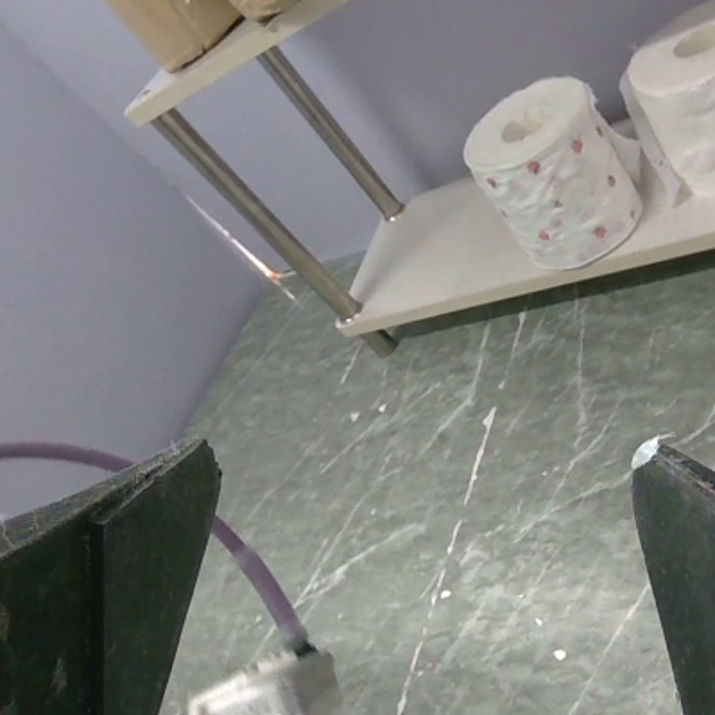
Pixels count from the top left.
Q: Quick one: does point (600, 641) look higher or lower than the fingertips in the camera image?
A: Lower.
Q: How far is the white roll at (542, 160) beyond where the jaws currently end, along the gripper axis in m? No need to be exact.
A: 0.37 m.
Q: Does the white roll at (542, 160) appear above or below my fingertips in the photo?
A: Above.
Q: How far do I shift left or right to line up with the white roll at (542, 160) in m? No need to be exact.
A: 0.07 m to the right.
